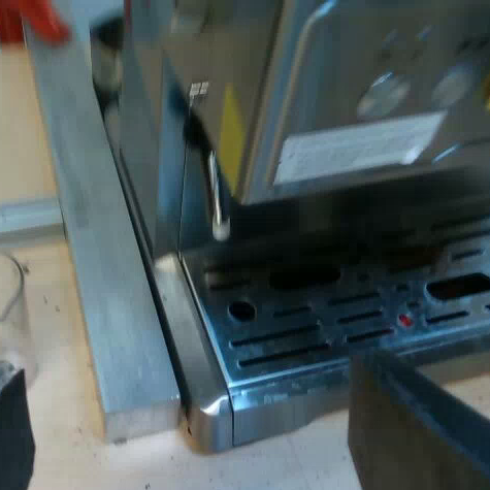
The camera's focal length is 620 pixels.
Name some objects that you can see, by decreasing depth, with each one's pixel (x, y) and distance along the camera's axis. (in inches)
- red object: [404, 320], 17.7 in
- metal bar: [221, 219], 17.6 in
- metal bar: [139, 393], 16.1 in

